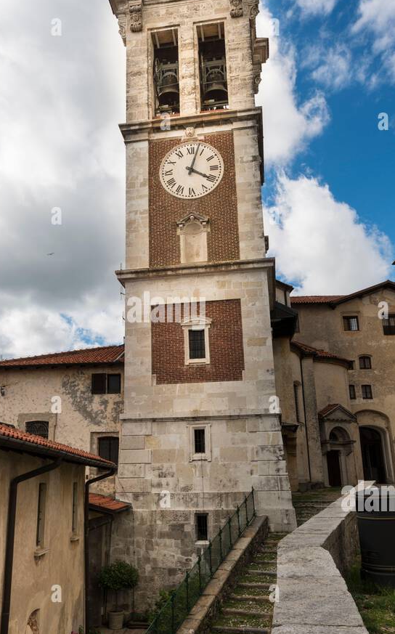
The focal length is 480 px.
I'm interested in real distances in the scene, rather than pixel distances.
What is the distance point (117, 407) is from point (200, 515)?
293 inches

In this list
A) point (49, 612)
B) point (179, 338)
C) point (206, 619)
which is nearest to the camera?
point (206, 619)

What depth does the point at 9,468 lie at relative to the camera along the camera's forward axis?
334 inches

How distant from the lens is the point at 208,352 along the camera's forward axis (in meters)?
17.9

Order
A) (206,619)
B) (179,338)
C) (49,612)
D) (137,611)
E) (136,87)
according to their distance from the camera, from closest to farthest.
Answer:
(206,619)
(49,612)
(137,611)
(179,338)
(136,87)

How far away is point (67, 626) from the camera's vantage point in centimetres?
1134

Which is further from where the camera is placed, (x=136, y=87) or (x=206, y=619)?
(x=136, y=87)

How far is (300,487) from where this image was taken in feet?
83.5

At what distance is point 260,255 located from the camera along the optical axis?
61.0ft

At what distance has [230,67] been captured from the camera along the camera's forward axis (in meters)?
21.8

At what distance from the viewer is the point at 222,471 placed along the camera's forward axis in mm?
16492

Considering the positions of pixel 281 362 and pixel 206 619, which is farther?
pixel 281 362

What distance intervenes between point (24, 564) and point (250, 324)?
1133 cm

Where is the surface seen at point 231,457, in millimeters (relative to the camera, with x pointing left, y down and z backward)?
(-1149, 4889, -16571)

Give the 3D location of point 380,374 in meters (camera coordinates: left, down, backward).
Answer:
(-12.32, 3.97, -33.56)

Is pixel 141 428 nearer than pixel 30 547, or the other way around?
pixel 30 547

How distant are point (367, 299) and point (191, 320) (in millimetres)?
21044

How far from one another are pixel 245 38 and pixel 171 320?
13097 mm

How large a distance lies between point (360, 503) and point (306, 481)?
17.5 meters

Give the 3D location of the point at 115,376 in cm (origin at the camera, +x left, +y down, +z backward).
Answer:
(389, 285, -2258)

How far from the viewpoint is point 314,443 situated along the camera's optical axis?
2704 cm

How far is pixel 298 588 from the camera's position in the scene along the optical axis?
6.42 meters

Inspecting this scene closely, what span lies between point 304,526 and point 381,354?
967 inches
